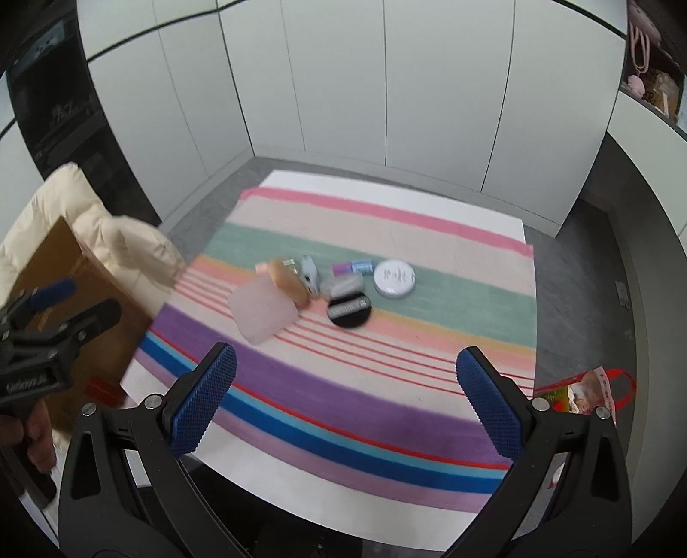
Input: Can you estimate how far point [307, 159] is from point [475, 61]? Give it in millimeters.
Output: 1023
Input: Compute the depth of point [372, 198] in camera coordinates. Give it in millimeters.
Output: 472
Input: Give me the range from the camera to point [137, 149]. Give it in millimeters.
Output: 830
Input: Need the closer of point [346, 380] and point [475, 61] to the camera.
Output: point [346, 380]
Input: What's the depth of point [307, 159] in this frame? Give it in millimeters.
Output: 1385
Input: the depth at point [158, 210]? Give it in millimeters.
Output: 1077
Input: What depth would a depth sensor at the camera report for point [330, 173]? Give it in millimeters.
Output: 1327
